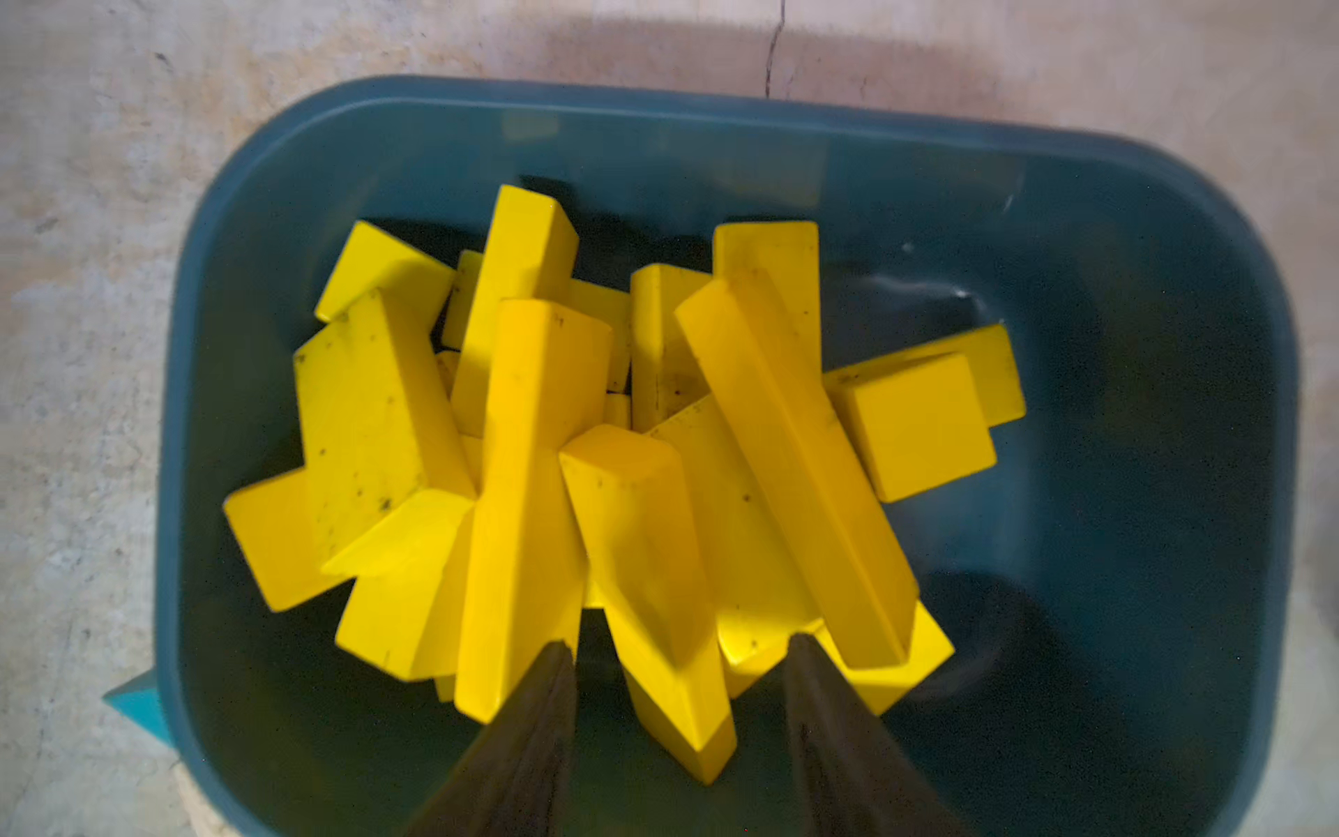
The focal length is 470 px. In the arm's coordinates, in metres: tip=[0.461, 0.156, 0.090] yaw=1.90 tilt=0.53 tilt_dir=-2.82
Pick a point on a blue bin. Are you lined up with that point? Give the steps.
Blue bin: at (1099, 559)
Spot straight below the gripper: (676, 656)
Offset right in the picture ≈ 0.124 m
Offset up in the picture ≈ 0.014 m
Picture right, in the arm's axes = (cos(yaw), sin(yaw)) = (cos(1.90), sin(1.90)) = (-0.323, 0.946)
Picture up, in the arm's axes = (-sin(yaw), cos(yaw)) = (-0.946, -0.323)
Move = offset right × picture right + offset up × picture up = 0.124 × (-0.323, 0.946) + 0.014 × (-0.946, -0.323) = (-0.053, 0.113) m
Target = tip + move = (0.461, 0.156) + (-0.053, 0.113) = (0.408, 0.269) m
Distance to move = √((-0.053)² + 0.113²) = 0.125 m
Lined up (within 0.02 m)? 0.125 ≥ 0.02, so no
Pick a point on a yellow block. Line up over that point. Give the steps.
Yellow block: at (551, 361)
Spot straight below the gripper: (676, 656)
Offset right in the picture ≈ -0.030 m
Offset up in the picture ≈ 0.062 m
Picture right, in the arm's axes = (cos(yaw), sin(yaw)) = (cos(1.90), sin(1.90)) = (-0.323, 0.946)
Picture up, in the arm's axes = (-sin(yaw), cos(yaw)) = (-0.946, -0.323)
Move = offset right × picture right + offset up × picture up = -0.030 × (-0.323, 0.946) + 0.062 × (-0.946, -0.323) = (-0.049, -0.048) m
Target = tip + move = (0.461, 0.156) + (-0.049, -0.048) = (0.412, 0.108) m
Distance to move = √((-0.049)² + (-0.048)²) = 0.069 m
Already lined up (within 0.02 m)? 0.069 ≥ 0.02, so no
